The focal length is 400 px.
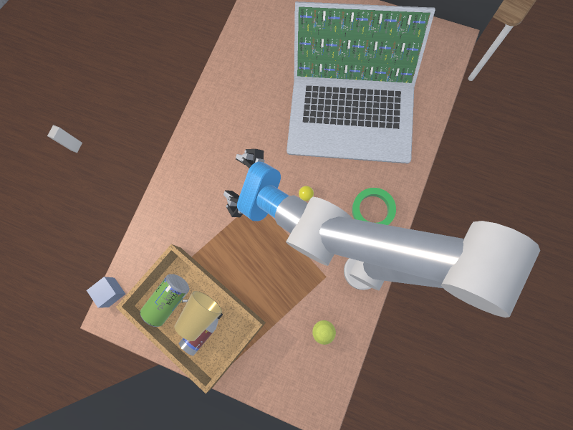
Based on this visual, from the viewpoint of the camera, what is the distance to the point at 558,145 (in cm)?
199.0

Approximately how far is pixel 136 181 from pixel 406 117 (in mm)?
1502

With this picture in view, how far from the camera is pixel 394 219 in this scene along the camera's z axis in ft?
3.416

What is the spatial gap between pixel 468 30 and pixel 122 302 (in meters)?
1.192

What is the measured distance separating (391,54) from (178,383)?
4.925ft

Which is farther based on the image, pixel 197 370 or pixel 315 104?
pixel 315 104

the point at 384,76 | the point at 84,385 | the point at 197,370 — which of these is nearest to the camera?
the point at 197,370

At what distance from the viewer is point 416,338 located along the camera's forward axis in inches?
72.72

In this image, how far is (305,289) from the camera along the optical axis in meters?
1.018

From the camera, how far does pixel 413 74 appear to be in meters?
1.073

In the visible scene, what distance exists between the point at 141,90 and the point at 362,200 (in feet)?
5.432

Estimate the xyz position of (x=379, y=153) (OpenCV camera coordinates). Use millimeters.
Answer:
(251, -166, 1068)

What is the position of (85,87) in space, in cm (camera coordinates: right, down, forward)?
(-112.0, -70.9, 221.5)

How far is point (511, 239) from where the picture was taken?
0.394m

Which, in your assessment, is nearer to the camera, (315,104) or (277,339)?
(277,339)

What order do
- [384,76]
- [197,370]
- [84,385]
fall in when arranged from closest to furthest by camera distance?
[197,370], [384,76], [84,385]

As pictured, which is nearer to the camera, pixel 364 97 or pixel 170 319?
pixel 170 319

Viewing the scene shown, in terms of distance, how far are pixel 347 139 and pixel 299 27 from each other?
310 mm

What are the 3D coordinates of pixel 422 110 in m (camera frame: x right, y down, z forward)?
(0.377, -0.290, 1.097)

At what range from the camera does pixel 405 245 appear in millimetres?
464

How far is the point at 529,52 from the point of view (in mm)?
2099

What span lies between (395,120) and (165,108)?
58.13 inches

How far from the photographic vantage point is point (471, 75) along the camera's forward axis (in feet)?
6.724
